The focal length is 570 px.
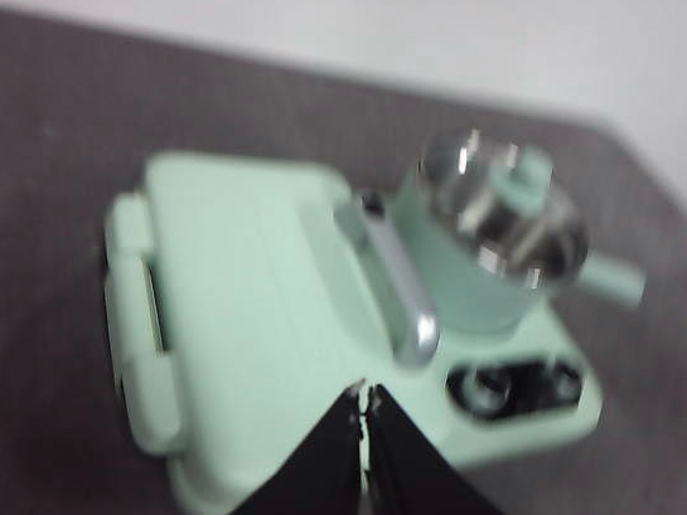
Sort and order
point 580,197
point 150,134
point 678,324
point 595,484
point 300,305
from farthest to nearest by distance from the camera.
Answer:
1. point 580,197
2. point 678,324
3. point 150,134
4. point 595,484
5. point 300,305

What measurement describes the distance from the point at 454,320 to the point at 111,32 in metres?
0.506

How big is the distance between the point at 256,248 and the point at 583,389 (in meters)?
0.293

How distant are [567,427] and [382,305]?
7.40 inches

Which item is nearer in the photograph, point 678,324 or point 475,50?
point 678,324

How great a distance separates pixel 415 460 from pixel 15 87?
22.85 inches

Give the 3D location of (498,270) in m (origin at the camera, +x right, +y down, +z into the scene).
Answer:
(0.110, 0.009, 0.402)

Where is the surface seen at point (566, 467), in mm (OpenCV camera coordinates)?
(193, 182, 487)

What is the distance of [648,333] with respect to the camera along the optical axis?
66.9cm

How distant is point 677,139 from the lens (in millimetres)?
1241

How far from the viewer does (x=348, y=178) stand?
641 millimetres

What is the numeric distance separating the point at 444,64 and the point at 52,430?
0.725 m

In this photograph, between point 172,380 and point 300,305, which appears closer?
point 172,380

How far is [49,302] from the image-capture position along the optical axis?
413 millimetres

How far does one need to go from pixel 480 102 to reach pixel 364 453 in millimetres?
880

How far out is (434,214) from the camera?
41.4 cm

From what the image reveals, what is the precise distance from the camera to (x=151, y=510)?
349mm

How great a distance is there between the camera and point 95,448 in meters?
0.361

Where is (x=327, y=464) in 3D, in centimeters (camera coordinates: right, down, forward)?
(-0.3, 3.2, 8.8)

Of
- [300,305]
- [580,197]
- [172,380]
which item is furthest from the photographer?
[580,197]

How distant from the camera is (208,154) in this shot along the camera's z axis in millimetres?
577

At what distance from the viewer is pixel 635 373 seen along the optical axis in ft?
2.003

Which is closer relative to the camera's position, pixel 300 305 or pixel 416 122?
pixel 300 305
